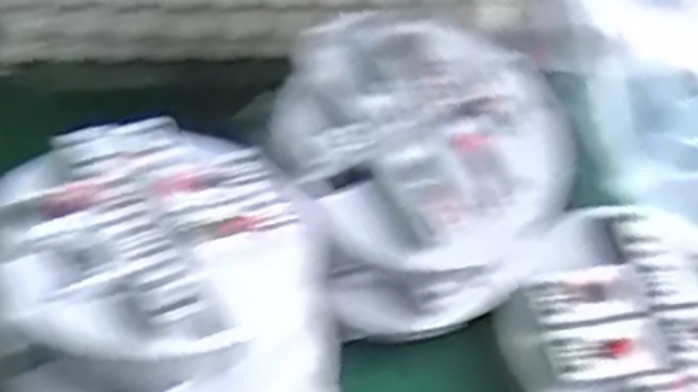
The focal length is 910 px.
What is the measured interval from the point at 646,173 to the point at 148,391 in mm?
238

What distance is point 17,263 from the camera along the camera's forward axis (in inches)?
10.67

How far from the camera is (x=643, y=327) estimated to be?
1.144ft

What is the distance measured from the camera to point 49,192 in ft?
0.958

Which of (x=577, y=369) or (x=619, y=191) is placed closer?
(x=577, y=369)

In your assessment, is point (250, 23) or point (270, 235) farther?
point (250, 23)

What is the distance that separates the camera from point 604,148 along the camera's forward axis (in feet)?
1.316

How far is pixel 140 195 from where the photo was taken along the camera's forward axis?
302mm

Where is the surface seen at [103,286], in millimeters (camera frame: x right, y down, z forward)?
(-73, 27, 270)

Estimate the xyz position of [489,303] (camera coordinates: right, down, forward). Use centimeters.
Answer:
(5.4, 4.1, 34.9)

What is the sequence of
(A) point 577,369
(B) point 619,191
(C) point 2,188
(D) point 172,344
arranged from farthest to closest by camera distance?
(B) point 619,191 > (A) point 577,369 > (C) point 2,188 > (D) point 172,344

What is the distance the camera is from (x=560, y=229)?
0.372 meters

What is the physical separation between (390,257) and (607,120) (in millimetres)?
140

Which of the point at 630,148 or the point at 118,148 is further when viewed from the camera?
the point at 630,148

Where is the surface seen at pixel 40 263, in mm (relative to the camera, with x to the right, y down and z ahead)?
(-92, 20, 273)

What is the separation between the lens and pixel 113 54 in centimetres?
42.1

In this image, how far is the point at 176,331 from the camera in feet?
0.876

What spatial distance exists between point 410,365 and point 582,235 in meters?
0.098

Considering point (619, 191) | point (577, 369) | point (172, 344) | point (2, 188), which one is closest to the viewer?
point (172, 344)

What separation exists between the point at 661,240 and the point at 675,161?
0.044m

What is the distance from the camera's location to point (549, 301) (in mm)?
351

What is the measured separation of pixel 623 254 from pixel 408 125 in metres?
0.106

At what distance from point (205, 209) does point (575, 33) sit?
19.8 cm
